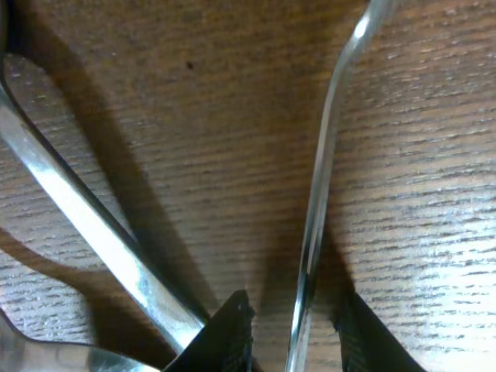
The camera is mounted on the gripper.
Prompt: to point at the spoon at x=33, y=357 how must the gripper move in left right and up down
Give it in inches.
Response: Translate 3.1 inches left and 0.9 inches down.

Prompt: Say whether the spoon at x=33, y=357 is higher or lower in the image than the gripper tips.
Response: In the image, the spoon at x=33, y=357 appears lower than the gripper tips.

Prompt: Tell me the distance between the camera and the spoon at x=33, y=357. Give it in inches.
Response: The spoon at x=33, y=357 sits about 4.2 inches away.

